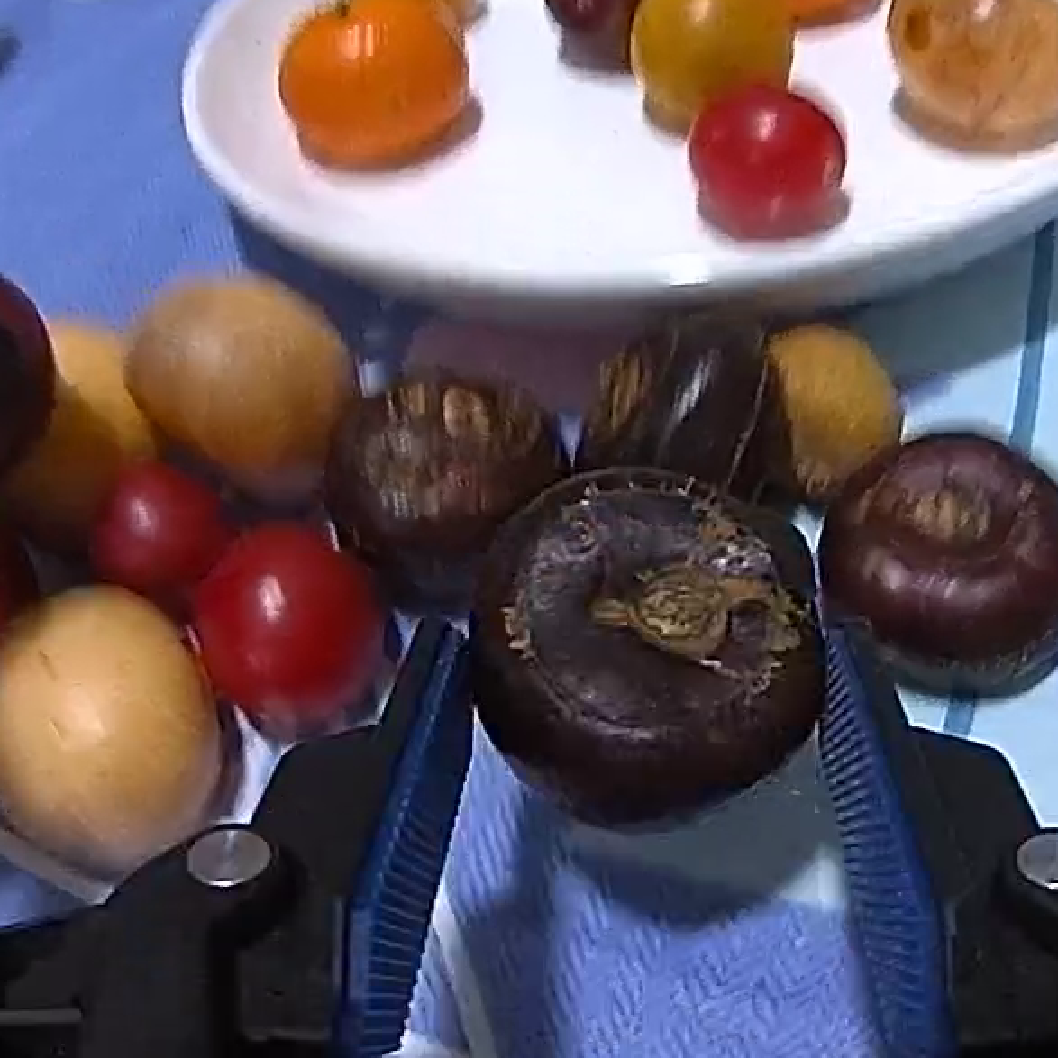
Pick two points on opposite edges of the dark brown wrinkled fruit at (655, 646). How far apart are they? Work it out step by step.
True span ≈ 3.7 cm
Opposite edges: (475, 651), (819, 643)
Span in pixels = √((819 - 475)² + (651 - 643)²) = 344 px
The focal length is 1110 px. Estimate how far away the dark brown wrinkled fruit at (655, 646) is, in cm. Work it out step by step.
Depth = focal length × true span / span in pixels = 1110 × 3.7 / 344 = 11.9 cm
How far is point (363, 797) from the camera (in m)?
0.086
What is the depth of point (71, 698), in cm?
14.2
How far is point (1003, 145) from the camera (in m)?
0.237
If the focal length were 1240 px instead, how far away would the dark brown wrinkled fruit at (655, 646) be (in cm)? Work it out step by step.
Depth = focal length × true span / span in pixels = 1240 × 3.7 / 344 = 13.3 cm
